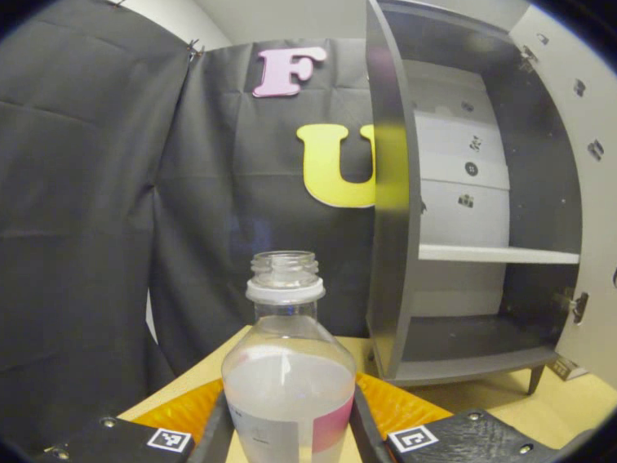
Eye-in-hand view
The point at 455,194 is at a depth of 58 cm.
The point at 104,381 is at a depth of 50 cm.
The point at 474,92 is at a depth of 58 cm.
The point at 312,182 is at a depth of 78 cm.
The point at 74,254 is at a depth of 51 cm.
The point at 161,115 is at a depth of 82 cm.
